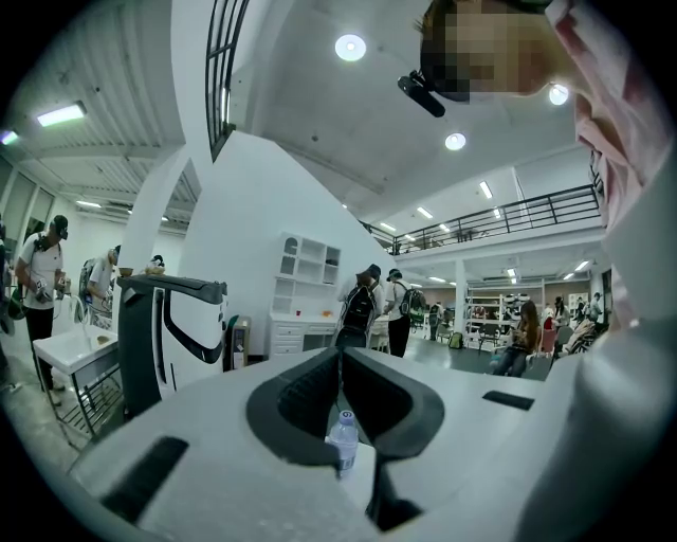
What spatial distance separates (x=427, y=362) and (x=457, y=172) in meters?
6.142

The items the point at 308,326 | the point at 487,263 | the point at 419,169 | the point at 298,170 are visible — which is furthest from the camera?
the point at 419,169

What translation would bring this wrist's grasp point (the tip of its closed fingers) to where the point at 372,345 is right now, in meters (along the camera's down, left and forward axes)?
(1.315, -0.608, 2.556)

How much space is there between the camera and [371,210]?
7.976 meters

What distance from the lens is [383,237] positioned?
6089 mm

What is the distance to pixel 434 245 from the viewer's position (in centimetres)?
515.7

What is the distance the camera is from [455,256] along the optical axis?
3910 mm

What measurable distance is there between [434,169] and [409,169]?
917 mm

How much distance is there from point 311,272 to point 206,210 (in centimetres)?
177.6

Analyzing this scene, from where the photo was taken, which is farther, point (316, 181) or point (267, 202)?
point (316, 181)

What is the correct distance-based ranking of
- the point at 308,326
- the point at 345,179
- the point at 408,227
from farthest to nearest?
the point at 408,227
the point at 345,179
the point at 308,326

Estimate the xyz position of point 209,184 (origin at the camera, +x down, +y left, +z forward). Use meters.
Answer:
(-1.240, 1.876, 1.792)

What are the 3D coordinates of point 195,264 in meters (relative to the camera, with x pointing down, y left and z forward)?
(-0.069, 1.855, 1.655)

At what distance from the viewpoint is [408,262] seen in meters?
5.376

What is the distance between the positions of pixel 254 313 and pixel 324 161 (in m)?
5.914

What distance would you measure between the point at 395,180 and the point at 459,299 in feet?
16.968

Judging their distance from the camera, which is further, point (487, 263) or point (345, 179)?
point (345, 179)

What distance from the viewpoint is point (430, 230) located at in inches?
224.18

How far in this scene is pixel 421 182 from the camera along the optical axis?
216.35 inches

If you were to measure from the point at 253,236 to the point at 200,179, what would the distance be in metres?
1.109

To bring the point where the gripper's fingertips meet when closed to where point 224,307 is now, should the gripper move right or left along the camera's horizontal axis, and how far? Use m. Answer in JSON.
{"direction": "left", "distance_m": 1.246}

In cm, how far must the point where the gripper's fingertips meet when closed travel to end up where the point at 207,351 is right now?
111.2

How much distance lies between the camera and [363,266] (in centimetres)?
300.9

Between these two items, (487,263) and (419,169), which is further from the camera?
(419,169)

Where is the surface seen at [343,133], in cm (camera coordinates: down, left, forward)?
(-440.7, -15.5, 425.9)

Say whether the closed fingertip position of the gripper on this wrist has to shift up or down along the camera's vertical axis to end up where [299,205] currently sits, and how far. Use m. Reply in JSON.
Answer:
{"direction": "up", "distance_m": 1.090}

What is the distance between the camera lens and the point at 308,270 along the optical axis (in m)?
2.357
